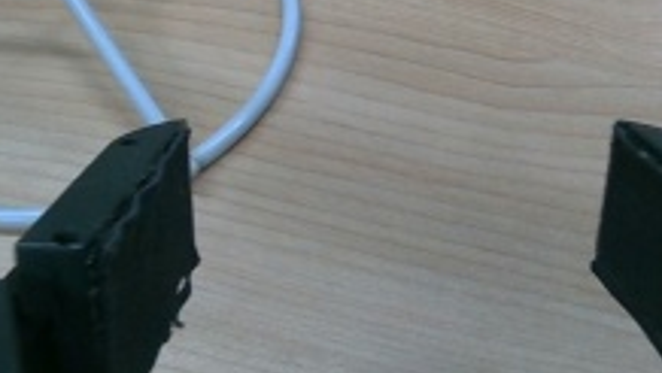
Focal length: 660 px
How far does the spot at pixel (x=426, y=289) lie from the point of view of this shot? Give it in millimetres. Digits only. Answer: 160
Where along the depth axis is the spot at pixel (x=368, y=253), counting from the camera? Give it in millimetres. Digits only. Answer: 165
Tell me how far into the scene the spot at pixel (x=633, y=210) sits, measured from the camera. Give it in millimetres. Digits only. Answer: 92
Please tell me the depth of the spot at pixel (x=34, y=65) as seen from the camera. Give it in millimetres. Digits only. Answer: 201
How far away from the viewer does the spot at pixel (x=563, y=368) sit? Give it in millimetres. Digits only. Answer: 149
